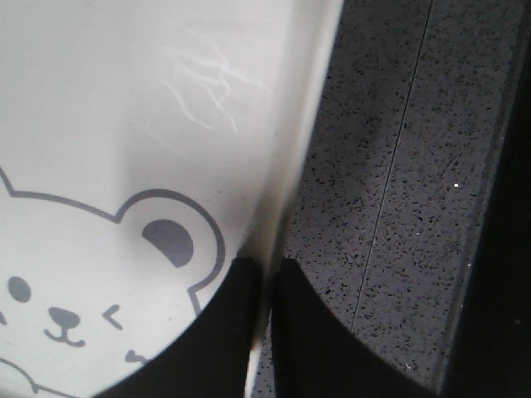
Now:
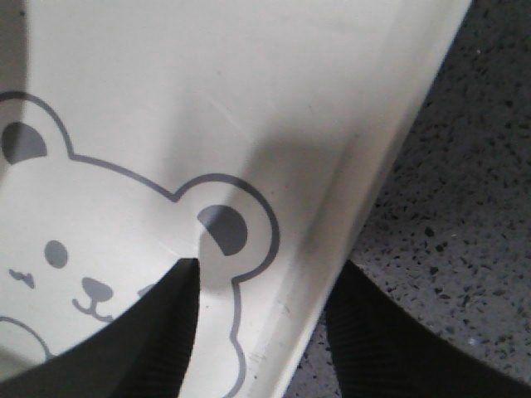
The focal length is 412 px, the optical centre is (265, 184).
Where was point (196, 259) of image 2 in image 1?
moved
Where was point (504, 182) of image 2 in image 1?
[335, 115]
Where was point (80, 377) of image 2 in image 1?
on the gripper
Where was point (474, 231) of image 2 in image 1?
[327, 143]
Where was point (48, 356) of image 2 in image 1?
on the gripper
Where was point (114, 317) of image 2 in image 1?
on the gripper
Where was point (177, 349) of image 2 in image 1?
on the gripper
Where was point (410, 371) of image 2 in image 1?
on the gripper
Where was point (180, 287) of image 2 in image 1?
on the gripper
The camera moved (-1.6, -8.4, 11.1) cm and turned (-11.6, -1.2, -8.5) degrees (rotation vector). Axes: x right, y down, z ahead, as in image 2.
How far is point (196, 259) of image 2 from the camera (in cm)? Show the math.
In image 1: it moved, so can't triangulate
Estimated depth ≈ 12.8 cm
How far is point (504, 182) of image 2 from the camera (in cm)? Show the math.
In image 1: (335, 115)
Lens distortion: small
Corrected for the turn = (335, 115) rotated by (11.6, 1.2, 8.5) degrees = (364, 38)
Parallax in y = 38 - 182 = -144 px
Pixels from centre = 38 - 184 = -146 px
Depth = (focal length · move down - pixels from centre · move ahead) / parallax = (412 · (-8.4) - (-146) · 11.1) / (-144) = (-3460.8 - (-1620.6)) / (-144) = -1840.2 / (-144) = 12.8 cm
